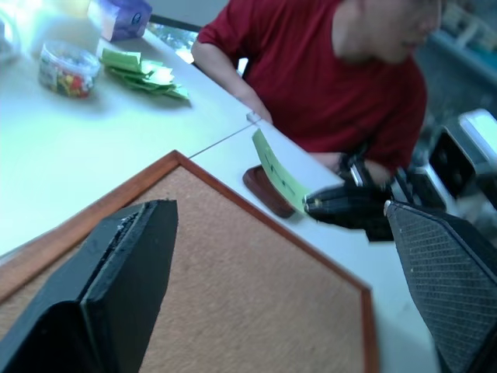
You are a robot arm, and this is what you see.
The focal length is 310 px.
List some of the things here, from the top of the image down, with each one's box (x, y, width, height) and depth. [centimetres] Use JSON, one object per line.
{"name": "clear plastic container", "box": [39, 40, 61, 58], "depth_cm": 34.5}
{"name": "cork board", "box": [0, 152, 379, 221], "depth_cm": 26.3}
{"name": "brown wooden eraser", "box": [243, 166, 51, 52], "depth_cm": 42.2}

